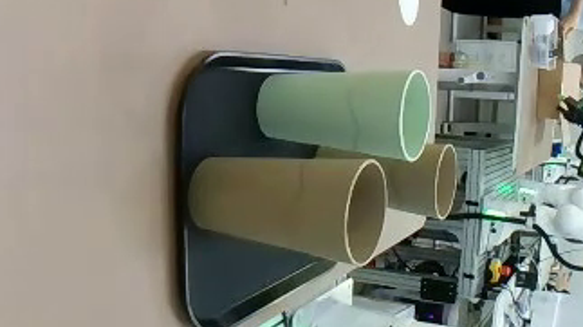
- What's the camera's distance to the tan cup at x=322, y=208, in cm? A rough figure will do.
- About 50 centimetres.
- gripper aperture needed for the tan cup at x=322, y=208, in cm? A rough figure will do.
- About 7 centimetres across.
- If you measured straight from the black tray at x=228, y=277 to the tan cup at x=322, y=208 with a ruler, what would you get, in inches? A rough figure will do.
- Straight line: 7 inches.
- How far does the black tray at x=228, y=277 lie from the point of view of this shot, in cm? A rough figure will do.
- Roughly 63 centimetres.
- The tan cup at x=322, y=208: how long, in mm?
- It measures roughly 170 millimetres.
